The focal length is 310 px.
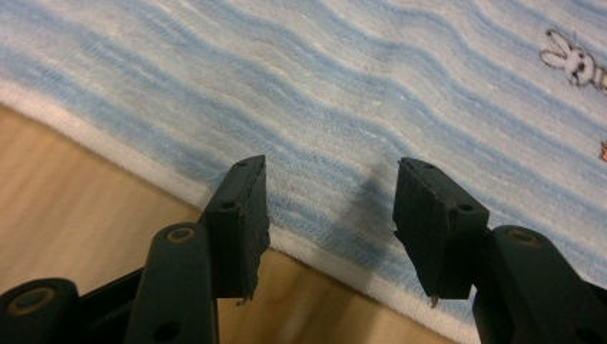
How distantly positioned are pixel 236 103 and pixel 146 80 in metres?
0.038

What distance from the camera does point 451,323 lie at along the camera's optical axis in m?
0.110

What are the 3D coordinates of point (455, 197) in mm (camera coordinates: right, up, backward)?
(38, -6, -78)

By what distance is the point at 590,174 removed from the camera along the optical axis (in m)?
0.148

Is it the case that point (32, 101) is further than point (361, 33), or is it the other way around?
point (361, 33)

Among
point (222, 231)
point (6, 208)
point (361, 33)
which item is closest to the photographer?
point (222, 231)

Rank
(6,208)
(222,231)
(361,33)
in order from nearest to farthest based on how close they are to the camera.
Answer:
(222,231) → (6,208) → (361,33)

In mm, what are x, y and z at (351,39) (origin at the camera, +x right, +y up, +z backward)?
(23, 63, -147)

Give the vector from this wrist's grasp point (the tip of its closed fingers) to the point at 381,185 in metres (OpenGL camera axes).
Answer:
(0.021, 0.002, -0.009)

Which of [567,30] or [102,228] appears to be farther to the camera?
[567,30]

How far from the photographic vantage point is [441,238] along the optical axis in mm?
75

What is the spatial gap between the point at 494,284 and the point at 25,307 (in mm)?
91

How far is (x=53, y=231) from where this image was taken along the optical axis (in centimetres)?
11.1

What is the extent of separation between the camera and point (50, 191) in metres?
0.114

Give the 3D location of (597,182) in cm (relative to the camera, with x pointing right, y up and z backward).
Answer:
(14.0, -0.5, -14.7)

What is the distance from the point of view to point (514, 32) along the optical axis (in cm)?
16.2

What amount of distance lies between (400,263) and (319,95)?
73 millimetres

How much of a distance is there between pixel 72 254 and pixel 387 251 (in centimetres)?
11.4

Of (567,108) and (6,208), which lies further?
(567,108)

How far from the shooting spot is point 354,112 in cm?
13.0

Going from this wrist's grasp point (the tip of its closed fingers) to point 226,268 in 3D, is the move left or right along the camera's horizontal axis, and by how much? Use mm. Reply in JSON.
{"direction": "left", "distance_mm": 28}

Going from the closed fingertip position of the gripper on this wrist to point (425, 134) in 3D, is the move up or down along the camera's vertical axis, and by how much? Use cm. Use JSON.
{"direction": "up", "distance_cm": 2.4}

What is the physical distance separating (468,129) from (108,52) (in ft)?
0.532

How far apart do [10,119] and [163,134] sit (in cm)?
5.5

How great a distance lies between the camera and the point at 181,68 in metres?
0.133

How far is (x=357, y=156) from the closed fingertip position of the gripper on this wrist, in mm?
20

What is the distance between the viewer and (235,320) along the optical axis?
0.105 meters
